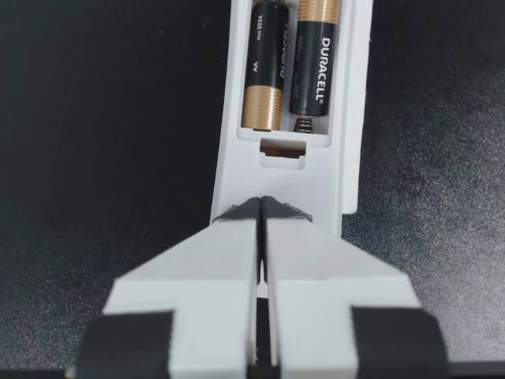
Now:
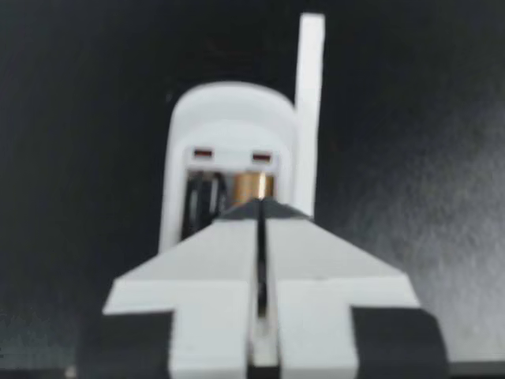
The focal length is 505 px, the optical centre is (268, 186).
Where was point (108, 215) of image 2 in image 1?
[171, 48]
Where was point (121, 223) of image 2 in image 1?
[183, 55]
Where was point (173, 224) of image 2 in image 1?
[240, 39]
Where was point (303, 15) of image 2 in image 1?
out of view
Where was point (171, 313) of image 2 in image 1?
on the gripper
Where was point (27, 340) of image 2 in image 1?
[94, 161]
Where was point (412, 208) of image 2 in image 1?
[464, 50]
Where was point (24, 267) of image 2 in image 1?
[91, 94]
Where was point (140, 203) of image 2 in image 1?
[202, 37]
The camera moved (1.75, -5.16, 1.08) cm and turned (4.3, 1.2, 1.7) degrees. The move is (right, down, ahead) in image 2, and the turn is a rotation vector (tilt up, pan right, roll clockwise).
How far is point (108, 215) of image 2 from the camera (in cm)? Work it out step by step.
Same point in image 1: (171, 48)
Lens distortion: small
Corrected for the turn = (171, 48) rotated by (-4.3, -1.2, -1.7) degrees = (158, 91)
Disparity in y = 91 - 215 = -124 px
Pixels from centre = 91 - 186 = -95 px
Depth = (focal length * move down - pixels from centre * move ahead) / disparity = (505 * (-5.16) - (-95) * 1.08) / (-124) = (-2605.8 - (-102.6)) / (-124) = -2503.2 / (-124) = 20.2 cm
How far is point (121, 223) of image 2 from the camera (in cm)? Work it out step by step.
Same point in image 1: (183, 55)
Lens distortion: small
Corrected for the turn = (183, 55) rotated by (-4.3, -1.2, -1.7) degrees = (170, 97)
Disparity in y = 97 - 223 = -126 px
Pixels from centre = 97 - 186 = -89 px
Depth = (focal length * move down - pixels from centre * move ahead) / disparity = (505 * (-5.16) - (-89) * 1.08) / (-126) = (-2605.8 - (-96.12)) / (-126) = -2509.68 / (-126) = 19.9 cm
